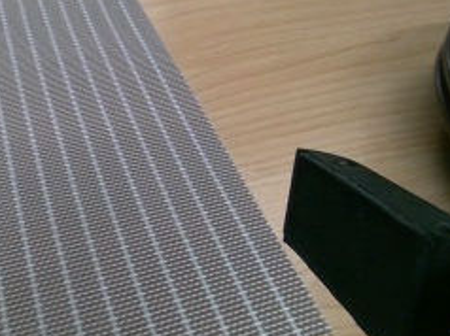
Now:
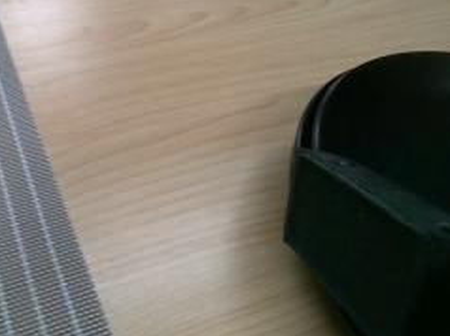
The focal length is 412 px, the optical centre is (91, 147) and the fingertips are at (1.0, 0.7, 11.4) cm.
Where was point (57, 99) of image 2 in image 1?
[184, 31]
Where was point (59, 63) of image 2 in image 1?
[181, 1]
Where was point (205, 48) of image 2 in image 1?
out of view
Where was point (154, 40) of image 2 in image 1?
out of view
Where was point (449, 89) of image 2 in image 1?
out of view
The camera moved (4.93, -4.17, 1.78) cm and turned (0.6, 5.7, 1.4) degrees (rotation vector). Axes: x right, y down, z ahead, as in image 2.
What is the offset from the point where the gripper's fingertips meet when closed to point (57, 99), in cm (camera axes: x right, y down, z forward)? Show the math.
Match in image 1: (184, 31)
Lens distortion: small
Corrected for the turn = (184, 31) rotated by (-0.6, -5.7, -1.4) degrees = (139, 36)
Disparity in x = 139 - 57 = 82 px
Pixels from centre = 139 - 91 = 48 px
Depth = (focal length · move right - pixels from centre · move ahead) / disparity = (412 · 4.93 - 48 · 1.78) / 82 = (2031.16 - 85.44) / 82 = 1945.72 / 82 = 23.7 cm
Right of the camera = (x - centre x) · depth / focal length = (57 - 91) · 23.7 / 412 = -2.0 cm
Down from the camera = (y - centre y) · depth / focal length = (99 - 147) · 23.7 / 412 = -2.8 cm
From the fingertips = (right, down, depth) - fingertips = (-2.0, -2.8, 23.7) - (1.0, 0.7, 11.4) = (-3.0, -3.5, 12.3) cm
Between the fingers? no
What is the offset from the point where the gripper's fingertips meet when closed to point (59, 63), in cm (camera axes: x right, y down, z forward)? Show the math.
Match in image 1: (181, 1)
Lens distortion: small
Corrected for the turn = (181, 1) rotated by (-0.6, -5.7, -1.4) degrees = (135, 7)
Disparity in x = 135 - 59 = 76 px
Pixels from centre = 135 - 91 = 44 px
Depth = (focal length · move right - pixels from centre · move ahead) / disparity = (412 · 4.93 - 44 · 1.78) / 76 = (2031.16 - 78.32) / 76 = 1952.84 / 76 = 25.7 cm
Right of the camera = (x - centre x) · depth / focal length = (59 - 91) · 25.7 / 412 = -2.0 cm
Down from the camera = (y - centre y) · depth / focal length = (63 - 147) · 25.7 / 412 = -5.2 cm
From the fingertips = (right, down, depth) - fingertips = (-2.0, -5.2, 25.7) - (1.0, 0.7, 11.4) = (-3.0, -5.9, 14.3) cm
Between the fingers? no
